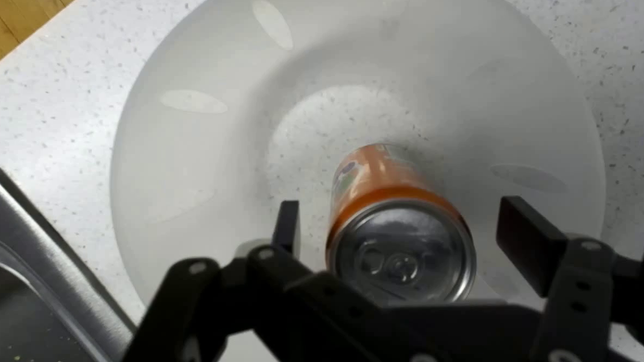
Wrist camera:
Question: Which has more distance from the camera: the can at <395, 214> or pixel <334, 100>? Format: JSON
Answer: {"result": "pixel <334, 100>"}

Question: Which has more distance from the camera: the steel sink at <23, 235> or the bowl at <191, 159>? Format: JSON
Answer: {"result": "steel sink"}

Question: Which has more distance from the camera: pixel <525, 131> or pixel <56, 315>? Format: JSON
Answer: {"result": "pixel <56, 315>"}

Question: Which has more distance from the camera: pixel <371, 326> or pixel <354, 11>? Format: JSON
Answer: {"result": "pixel <354, 11>"}

Question: what depth is the white countertop at <637, 115> at
Use mm. Format: JSON
Answer: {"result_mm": 227}

Question: How far from the camera would you say pixel <119, 94> is in mm? Format: JSON
Answer: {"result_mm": 246}

